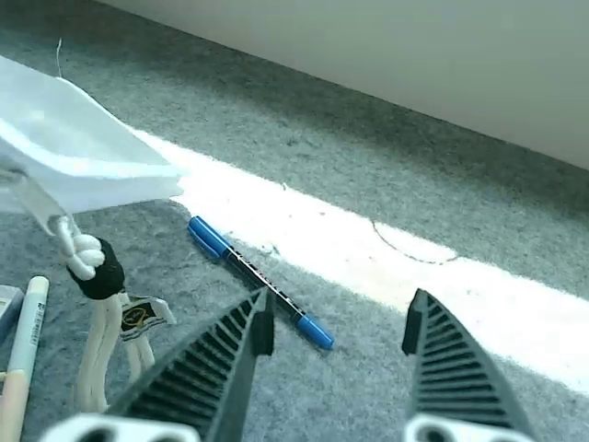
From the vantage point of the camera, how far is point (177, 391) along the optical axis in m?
0.084

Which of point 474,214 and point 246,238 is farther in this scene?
point 474,214

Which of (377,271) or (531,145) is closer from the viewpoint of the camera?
(377,271)

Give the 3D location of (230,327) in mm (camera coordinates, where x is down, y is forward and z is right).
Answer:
(28, 109, -20)

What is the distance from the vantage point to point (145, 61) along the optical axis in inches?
18.31

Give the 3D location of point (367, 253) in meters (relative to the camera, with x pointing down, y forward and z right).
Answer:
(0.026, 0.331, 0.050)

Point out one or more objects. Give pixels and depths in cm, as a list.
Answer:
- blue pen (259, 277): 29.0 cm

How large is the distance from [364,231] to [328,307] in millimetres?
82

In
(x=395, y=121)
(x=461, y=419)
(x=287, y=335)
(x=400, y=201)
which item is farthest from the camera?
(x=395, y=121)

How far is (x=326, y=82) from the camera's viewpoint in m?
0.499

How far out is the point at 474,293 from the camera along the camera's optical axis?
12.67 inches

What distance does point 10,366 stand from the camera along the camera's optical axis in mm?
224

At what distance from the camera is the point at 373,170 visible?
1.318 feet

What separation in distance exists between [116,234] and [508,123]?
0.415 metres

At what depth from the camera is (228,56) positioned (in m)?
0.502

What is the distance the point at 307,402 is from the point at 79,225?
205mm

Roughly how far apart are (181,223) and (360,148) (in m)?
0.197

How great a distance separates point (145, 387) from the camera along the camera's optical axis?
0.271 feet
